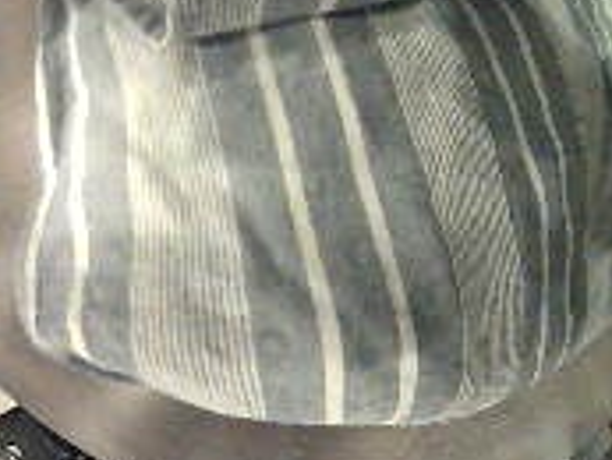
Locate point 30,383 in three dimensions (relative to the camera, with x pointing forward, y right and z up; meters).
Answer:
(0.140, -0.250, -0.160)

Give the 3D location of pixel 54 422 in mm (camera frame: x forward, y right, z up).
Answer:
(163, -257, -228)

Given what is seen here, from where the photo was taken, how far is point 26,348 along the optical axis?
4.64 inches

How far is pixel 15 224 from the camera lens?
82mm

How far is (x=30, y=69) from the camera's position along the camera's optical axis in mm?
58

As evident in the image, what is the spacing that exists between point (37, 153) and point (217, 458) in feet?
0.650

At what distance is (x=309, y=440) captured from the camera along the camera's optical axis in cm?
11.3

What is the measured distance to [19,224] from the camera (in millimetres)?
82

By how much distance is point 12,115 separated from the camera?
0.064m

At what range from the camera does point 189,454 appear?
0.132 m

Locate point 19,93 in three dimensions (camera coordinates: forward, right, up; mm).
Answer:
(61, -119, 61)

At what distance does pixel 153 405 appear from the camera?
0.375 feet

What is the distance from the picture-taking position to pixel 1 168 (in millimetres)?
72

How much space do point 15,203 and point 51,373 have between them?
0.464 ft

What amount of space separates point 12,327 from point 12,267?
0.075m
